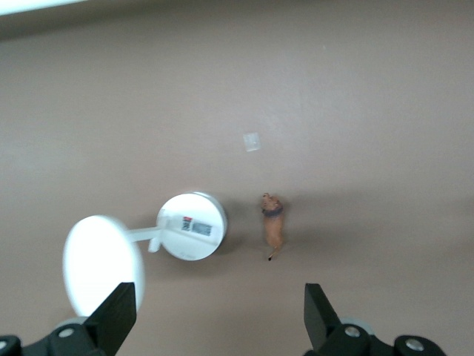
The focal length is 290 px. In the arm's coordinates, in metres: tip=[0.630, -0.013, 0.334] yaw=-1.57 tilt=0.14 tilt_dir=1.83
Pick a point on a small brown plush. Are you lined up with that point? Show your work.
Small brown plush: pixel (272, 208)
Spot straight below the gripper: (260, 192)
Error right in the image: about 0.022 m
Error up in the image: about -0.012 m
Image right, in the arm's axes = (cos(yaw), sin(yaw)) = (cos(-1.57), sin(-1.57)) = (0.001, -1.000)
Image up, in the arm's axes = (-sin(yaw), cos(yaw)) = (1.000, 0.001)
Move = error right * image right + error up * image up = 0.022 * (0.001, -1.000) + (-0.012) * (1.000, 0.001) = (-0.012, -0.022) m
New position = tip + move = (0.630, -0.013) + (-0.012, -0.022) = (0.618, -0.035) m
Length of the move = sqrt((-0.012)^2 + (-0.022)^2) = 0.025 m
Lined up (within 0.02 m)? 0.025 >= 0.02, so no
